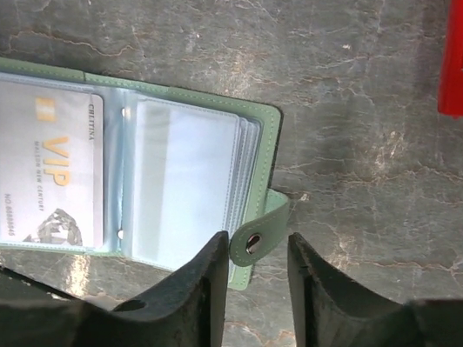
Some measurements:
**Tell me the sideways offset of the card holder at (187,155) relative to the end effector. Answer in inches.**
Left: 1.4 inches

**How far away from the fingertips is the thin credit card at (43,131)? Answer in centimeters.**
12.3 centimeters

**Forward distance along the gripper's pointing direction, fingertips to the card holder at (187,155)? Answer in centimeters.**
4.7 centimeters

